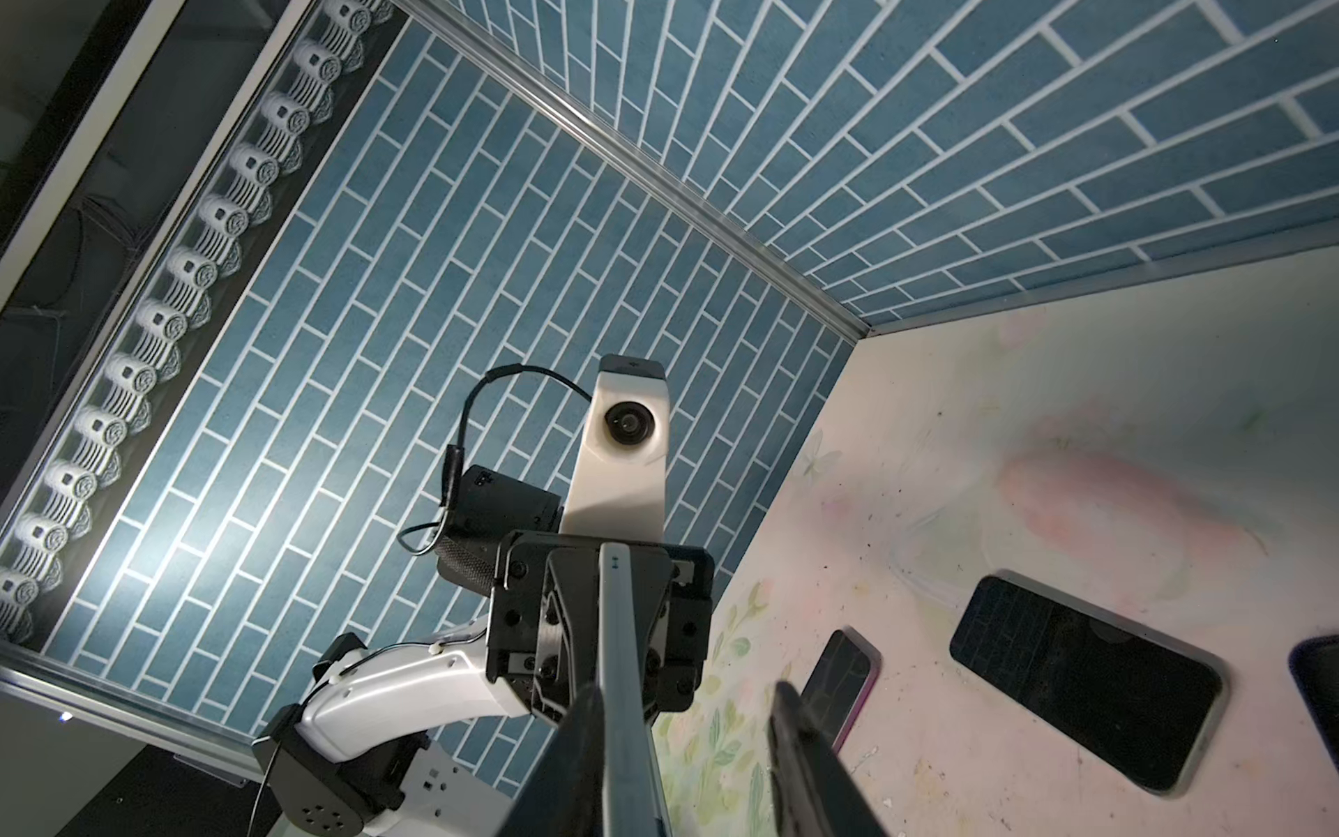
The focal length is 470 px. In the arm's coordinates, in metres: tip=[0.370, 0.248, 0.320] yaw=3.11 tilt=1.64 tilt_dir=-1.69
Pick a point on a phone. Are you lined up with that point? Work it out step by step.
Phone: at (623, 653)
Where the gripper would land, going straight down: below the picture
Offset right in the picture ≈ -0.015 m
Offset up in the picture ≈ 0.024 m
Picture right, in the arm's axes = (cos(yaw), sin(yaw)) = (cos(3.11), sin(3.11)) = (-1.000, 0.032)
Picture up, in the arm's axes = (-sin(yaw), cos(yaw)) = (-0.032, -1.000)
Move = offset right × picture right + offset up × picture up = -0.015 × (-1.000, 0.032) + 0.024 × (-0.032, -1.000) = (0.014, -0.024) m
Target = tip + move = (0.370, 0.248) + (0.014, -0.024) = (0.384, 0.224) m
Length of the move = √(0.014² + (-0.024)²) = 0.028 m
Lined up (within 0.02 m)? 0.028 ≥ 0.02, so no
